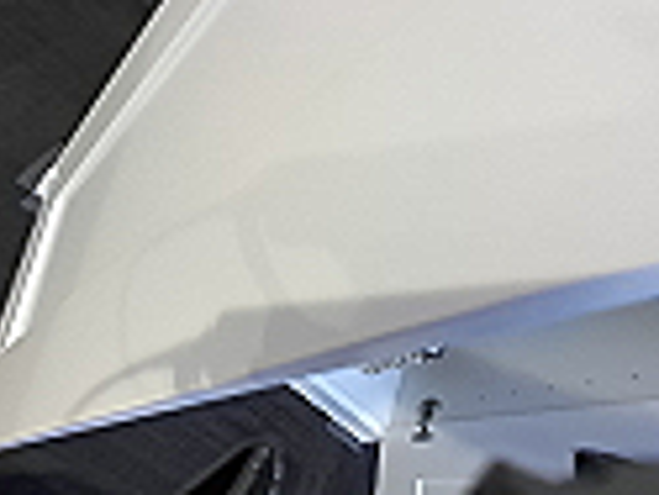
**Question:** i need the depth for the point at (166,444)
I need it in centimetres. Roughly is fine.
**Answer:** Roughly 75 centimetres.

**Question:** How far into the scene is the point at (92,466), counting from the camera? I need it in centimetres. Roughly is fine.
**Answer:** Roughly 68 centimetres.

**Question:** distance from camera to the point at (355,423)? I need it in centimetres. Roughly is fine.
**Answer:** Roughly 99 centimetres.

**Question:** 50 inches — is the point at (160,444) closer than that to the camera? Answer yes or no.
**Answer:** Yes.

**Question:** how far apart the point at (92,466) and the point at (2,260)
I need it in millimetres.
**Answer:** Roughly 324 millimetres.

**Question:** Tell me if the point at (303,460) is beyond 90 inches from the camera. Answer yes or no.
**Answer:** No.

